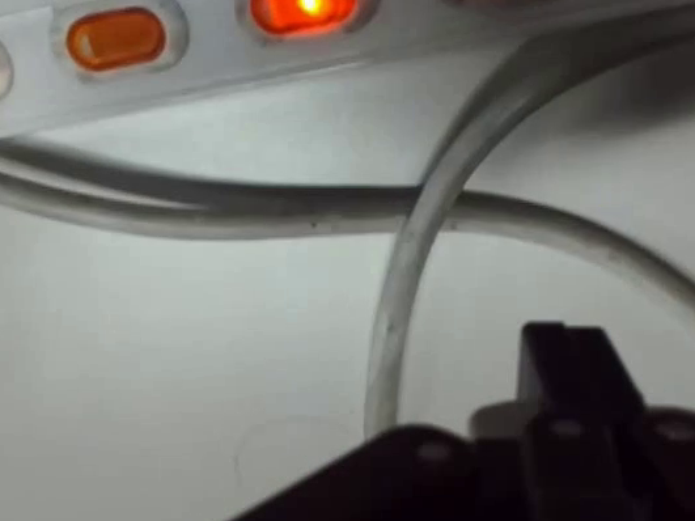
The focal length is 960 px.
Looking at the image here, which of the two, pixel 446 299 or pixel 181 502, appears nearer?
pixel 446 299

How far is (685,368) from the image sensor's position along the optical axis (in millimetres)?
270

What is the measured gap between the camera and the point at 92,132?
25.8 cm

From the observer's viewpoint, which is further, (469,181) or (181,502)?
(181,502)

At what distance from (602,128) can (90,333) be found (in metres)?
0.154

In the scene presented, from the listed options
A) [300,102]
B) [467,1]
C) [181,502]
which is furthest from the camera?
[181,502]

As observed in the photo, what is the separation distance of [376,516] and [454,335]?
16.9 centimetres

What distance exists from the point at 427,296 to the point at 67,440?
0.120 meters

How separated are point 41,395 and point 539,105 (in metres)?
0.168

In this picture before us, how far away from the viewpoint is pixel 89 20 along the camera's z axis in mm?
207

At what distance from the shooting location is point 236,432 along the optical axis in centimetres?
29.1

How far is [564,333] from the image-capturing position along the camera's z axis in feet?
0.532

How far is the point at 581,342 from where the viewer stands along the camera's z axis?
0.514ft

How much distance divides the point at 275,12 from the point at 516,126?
0.076 metres

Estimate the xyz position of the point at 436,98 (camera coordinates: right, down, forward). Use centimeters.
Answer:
(2.3, -4.1, 24.6)

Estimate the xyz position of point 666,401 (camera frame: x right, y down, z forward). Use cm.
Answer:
(9.3, 4.1, 27.5)

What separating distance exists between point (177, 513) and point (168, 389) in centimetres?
4.5

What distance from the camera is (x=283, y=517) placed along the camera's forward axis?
10.6 centimetres

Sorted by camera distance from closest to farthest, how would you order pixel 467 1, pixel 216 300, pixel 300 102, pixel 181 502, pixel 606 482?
pixel 606 482, pixel 467 1, pixel 300 102, pixel 216 300, pixel 181 502

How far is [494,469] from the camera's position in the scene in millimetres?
126

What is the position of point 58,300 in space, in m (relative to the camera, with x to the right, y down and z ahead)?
(-0.082, 0.012, 0.278)

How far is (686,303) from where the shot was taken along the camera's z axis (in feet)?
0.857

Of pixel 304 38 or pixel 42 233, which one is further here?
pixel 42 233
